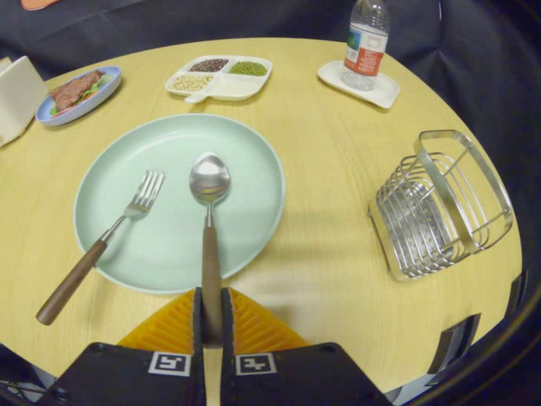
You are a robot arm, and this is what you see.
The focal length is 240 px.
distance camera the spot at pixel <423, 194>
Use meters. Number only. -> 0.210
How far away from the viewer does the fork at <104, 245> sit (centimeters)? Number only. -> 15.2
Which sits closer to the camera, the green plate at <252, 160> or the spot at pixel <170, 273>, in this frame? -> spot at pixel <170, 273>
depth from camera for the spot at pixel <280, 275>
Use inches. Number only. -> 7.2
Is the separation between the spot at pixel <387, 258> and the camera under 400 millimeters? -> Yes
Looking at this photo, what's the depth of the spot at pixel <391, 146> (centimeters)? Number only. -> 26.9
